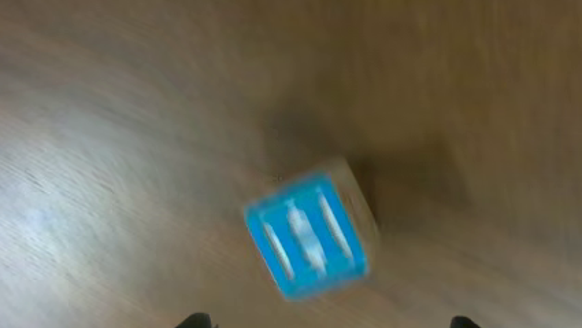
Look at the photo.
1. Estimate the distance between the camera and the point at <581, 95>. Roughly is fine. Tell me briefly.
I'd say 5 in.
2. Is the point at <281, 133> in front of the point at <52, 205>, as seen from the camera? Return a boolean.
True
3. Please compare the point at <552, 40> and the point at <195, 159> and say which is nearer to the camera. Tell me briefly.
The closer one is the point at <552, 40>.
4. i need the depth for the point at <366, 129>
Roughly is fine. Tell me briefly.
That's 6 in.
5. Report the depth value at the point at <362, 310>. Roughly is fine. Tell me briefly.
The camera is 6 in from the point at <362, 310>.
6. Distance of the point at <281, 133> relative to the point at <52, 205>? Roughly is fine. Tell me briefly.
About 4 in, straight-line.
